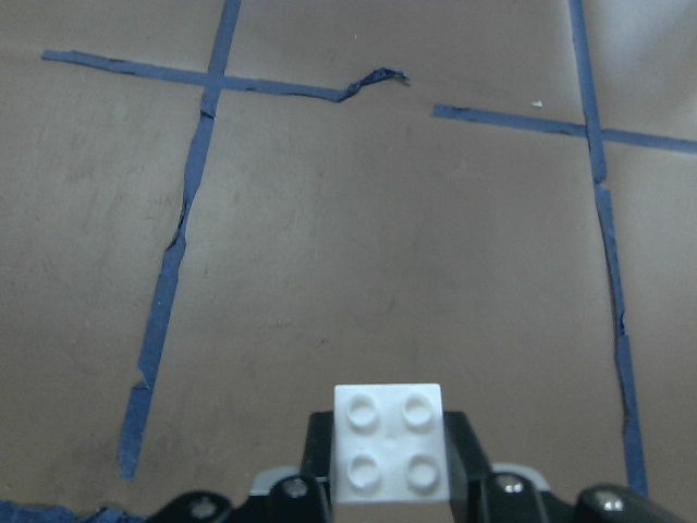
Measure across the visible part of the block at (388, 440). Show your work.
Actual span ≈ 3.2 cm
Opposite edges: (388, 385), (390, 502)
Apparent span = √((390 − 388)² + (502 − 385)²) = 117 px
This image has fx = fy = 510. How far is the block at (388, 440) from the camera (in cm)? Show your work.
Distance from the camera = focal length × actual span / apparent span = 510 × 3.2 / 117 = 13.9 cm
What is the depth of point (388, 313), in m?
0.26
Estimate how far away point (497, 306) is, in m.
0.27
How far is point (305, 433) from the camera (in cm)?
23.6
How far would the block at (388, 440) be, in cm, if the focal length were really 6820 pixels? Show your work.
Distance from the camera = focal length × actual span / apparent span = 6820 × 3.2 / 117 = 186.5 cm
